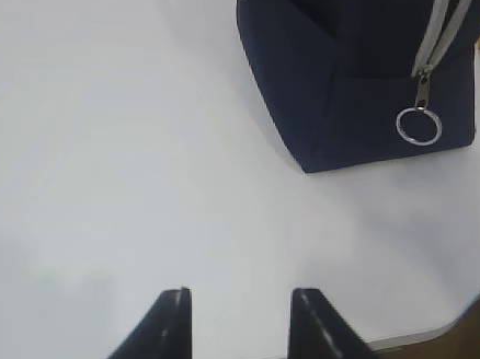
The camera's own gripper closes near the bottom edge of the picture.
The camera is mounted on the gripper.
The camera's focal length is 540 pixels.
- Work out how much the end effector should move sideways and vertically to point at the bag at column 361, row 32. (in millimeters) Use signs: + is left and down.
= [-72, -46]
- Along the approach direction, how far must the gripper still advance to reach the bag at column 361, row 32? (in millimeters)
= 230
